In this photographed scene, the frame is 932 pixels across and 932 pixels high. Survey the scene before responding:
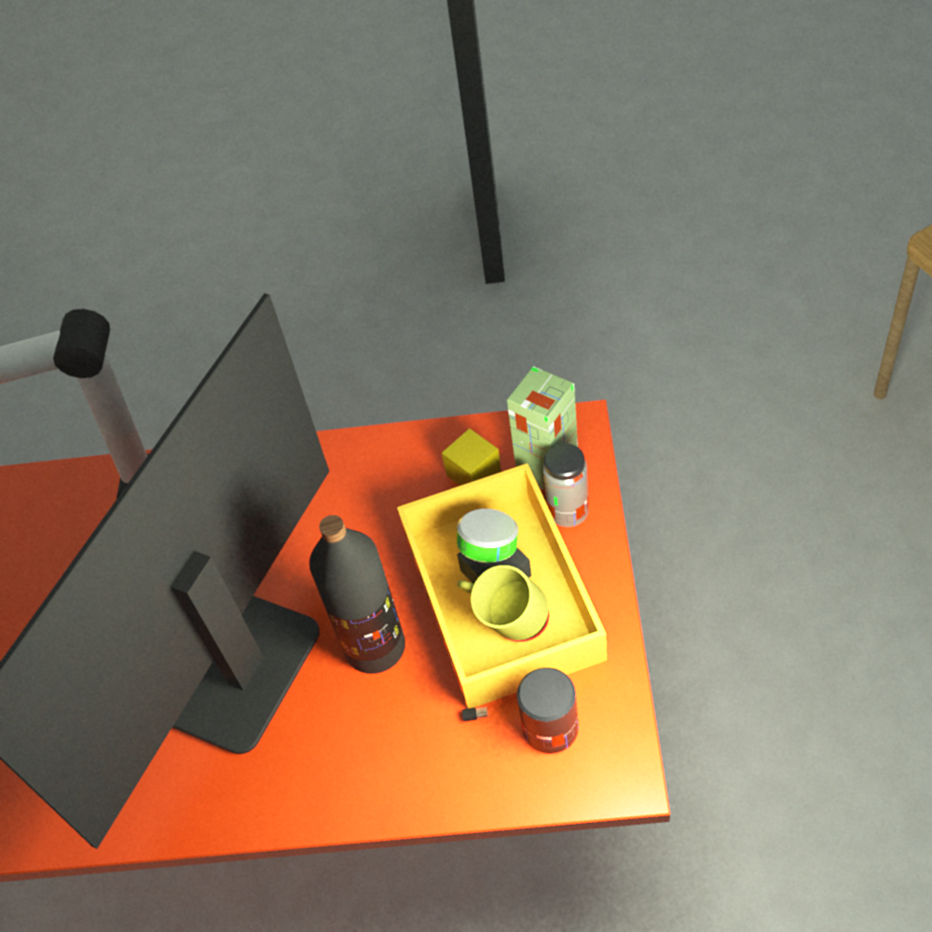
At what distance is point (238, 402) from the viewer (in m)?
1.526

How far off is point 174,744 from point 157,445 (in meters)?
0.496

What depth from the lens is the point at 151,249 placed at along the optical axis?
10.814 feet

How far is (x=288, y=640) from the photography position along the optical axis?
1749 millimetres

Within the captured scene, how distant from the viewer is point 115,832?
1.621 metres

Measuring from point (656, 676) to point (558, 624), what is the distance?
2.491 feet

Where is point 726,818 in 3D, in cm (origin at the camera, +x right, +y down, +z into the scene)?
(47.1, 63.8, 224.1)

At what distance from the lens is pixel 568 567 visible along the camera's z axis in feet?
5.592

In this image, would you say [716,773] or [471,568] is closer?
[471,568]

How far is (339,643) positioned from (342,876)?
2.488ft

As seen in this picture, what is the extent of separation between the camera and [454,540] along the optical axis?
1826 mm

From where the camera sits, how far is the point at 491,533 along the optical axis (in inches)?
67.24

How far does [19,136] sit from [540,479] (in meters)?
2.499

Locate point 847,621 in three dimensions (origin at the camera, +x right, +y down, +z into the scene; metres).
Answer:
(0.753, 0.306, 2.443)

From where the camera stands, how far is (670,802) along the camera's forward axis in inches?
89.33

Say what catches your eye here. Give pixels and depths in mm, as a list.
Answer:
- can (548,709): 1537 mm
- jar (566,485): 1728 mm

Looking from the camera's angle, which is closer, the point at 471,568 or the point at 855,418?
the point at 471,568

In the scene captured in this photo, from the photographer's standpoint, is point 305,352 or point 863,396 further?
point 305,352
